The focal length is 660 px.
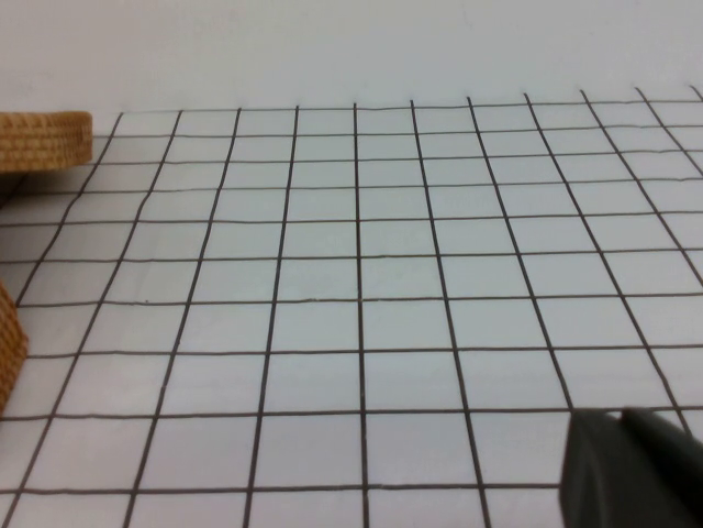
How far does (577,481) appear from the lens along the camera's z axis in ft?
0.35

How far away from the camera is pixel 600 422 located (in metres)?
0.11

